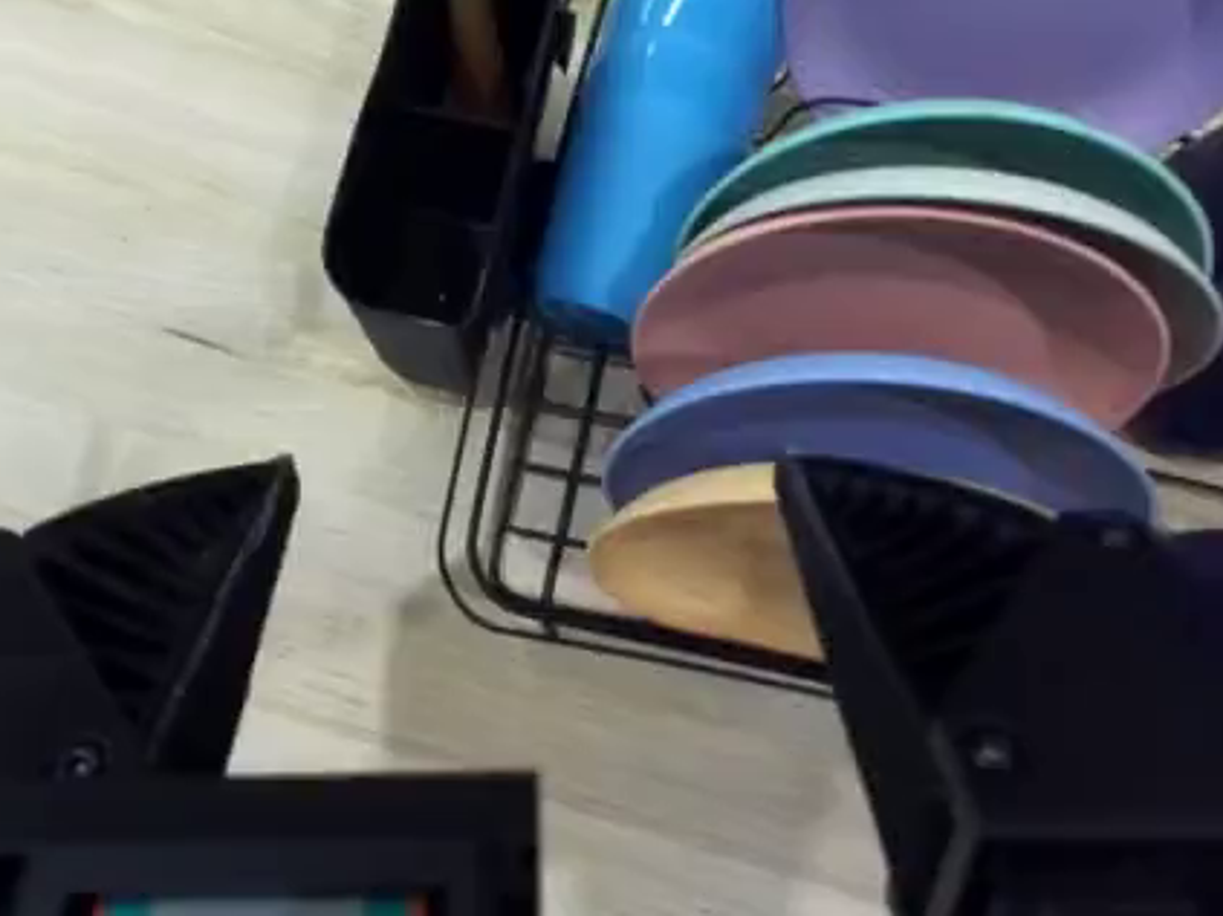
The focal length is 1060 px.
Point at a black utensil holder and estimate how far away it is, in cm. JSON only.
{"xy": [429, 241], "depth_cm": 45.2}
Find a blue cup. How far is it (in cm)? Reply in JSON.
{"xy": [686, 59], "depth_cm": 39.7}
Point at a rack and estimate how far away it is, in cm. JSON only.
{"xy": [556, 394], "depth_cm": 45.3}
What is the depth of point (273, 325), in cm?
46.0
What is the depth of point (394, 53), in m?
0.36
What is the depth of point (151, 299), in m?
0.46
